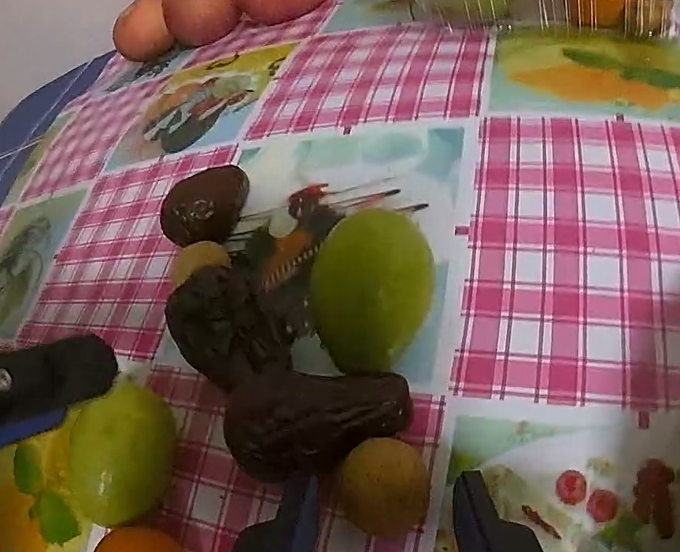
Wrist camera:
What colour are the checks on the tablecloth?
The checks are pink and white.
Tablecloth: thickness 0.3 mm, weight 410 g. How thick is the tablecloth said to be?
0.3 mm
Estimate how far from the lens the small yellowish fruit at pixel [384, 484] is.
11.4 centimeters
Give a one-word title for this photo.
Produce
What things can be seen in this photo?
There are green oval fruits, dark wrinkled fruits, small round brownish fruits, part of an orange fruit, some reddish round items at the back, a clear plastic package, a patterned tablecloth and parts of a dark gripper.
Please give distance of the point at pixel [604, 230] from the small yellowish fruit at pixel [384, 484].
11.5 centimeters
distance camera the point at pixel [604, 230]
15.3 centimeters
